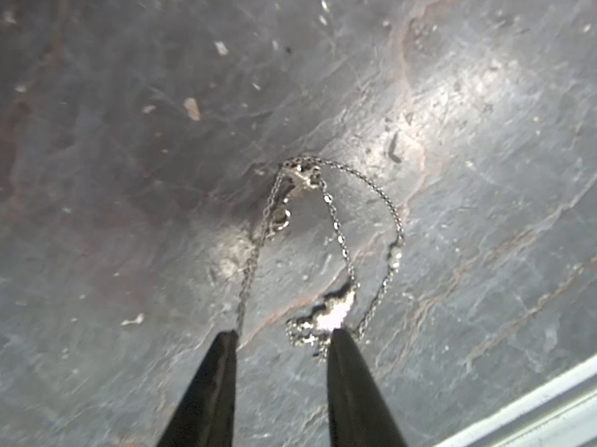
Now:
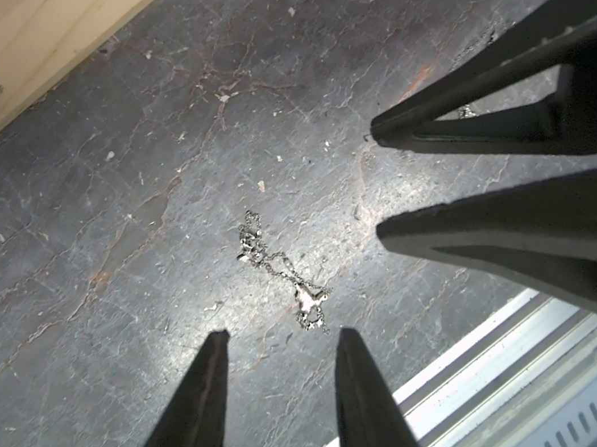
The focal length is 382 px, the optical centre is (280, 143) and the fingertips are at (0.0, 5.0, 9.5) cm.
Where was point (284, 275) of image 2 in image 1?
[256, 266]
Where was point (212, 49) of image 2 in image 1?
out of view
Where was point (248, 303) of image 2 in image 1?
[196, 311]
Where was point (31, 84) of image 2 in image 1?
out of view
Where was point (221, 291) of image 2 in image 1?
[147, 295]
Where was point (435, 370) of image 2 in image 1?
[538, 400]
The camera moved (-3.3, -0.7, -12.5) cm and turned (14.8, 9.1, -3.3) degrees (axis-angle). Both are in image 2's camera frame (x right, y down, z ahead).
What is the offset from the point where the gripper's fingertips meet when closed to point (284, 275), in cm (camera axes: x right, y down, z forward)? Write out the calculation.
Same point in image 1: (256, 266)
Lens distortion: small
With the camera's turn undone = (256, 266) rotated by (-14.8, -9.1, 3.3) degrees = (175, 389)
Parallax in y = 389 - 275 = 114 px
Pixels from centre = 389 - 143 = 246 px
Depth = (focal length * move down - pixels from centre * move ahead) / parallax = (382 * (-0.7) - 246 * (-12.5)) / 114 = (-267.4 - (-3075)) / 114 = 2807.6 / 114 = 24.6 cm
Right of the camera ~ 0.3 cm
Down from the camera ~ 7.9 cm
Offset = (right, down, depth) - fingertips = (0.3, 7.9, 24.6) - (0.0, 5.0, 9.5) = (0.3, 2.9, 15.1) cm
If I closed now, would that point be between the fingertips? no
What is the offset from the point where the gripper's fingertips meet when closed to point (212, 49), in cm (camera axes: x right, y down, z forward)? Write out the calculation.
Same point in image 1: out of view, so can't triangulate
Estimated depth ~ 22.4 cm
Right of the camera ~ -4.0 cm
Down from the camera ~ -5.2 cm
Offset = (right, down, depth) - fingertips = (-4.0, -5.2, 22.4) - (0.0, 5.0, 9.5) = (-4.0, -10.2, 12.9) cm
If I closed now, would that point be between the fingertips? no
